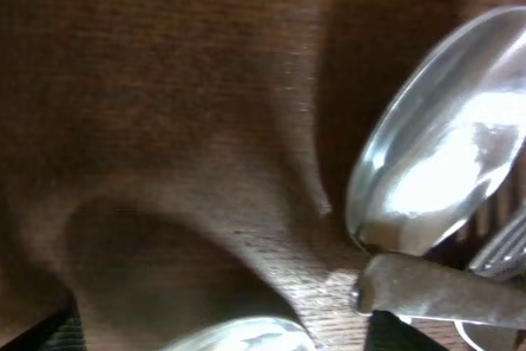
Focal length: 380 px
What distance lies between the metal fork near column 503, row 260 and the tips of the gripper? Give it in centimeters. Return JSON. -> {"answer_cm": 8.6}
